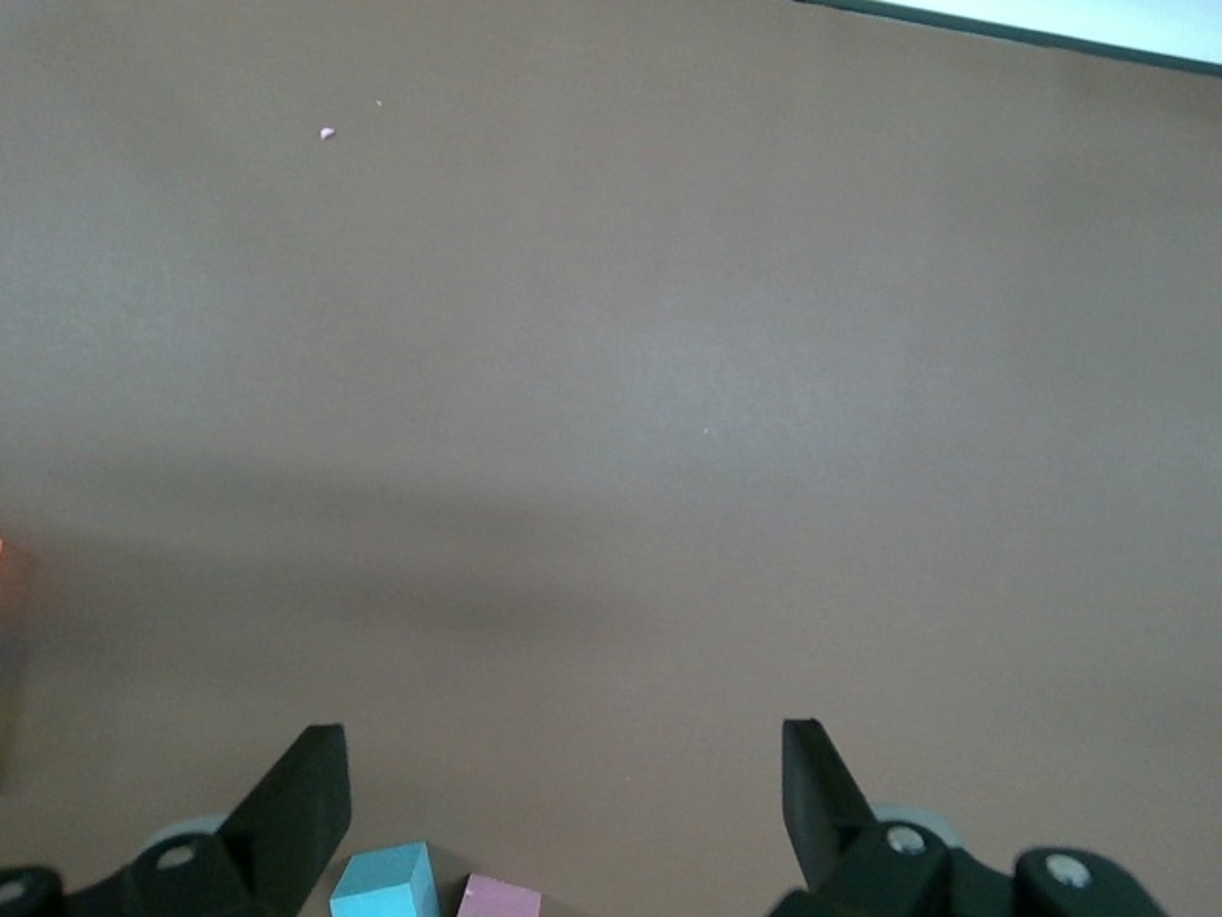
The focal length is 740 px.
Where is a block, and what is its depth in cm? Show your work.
Location: (384, 883)
Endpoints: (340, 879), (434, 879)
Apparent span = 434 - 340 = 94 px
Real span ~ 7.0 cm
Distance from the camera = focal length * real span / apparent span = 740 * 7.0 / 94 = 55.1 cm
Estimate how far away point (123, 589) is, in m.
0.57
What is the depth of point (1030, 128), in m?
0.57
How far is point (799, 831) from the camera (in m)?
0.14
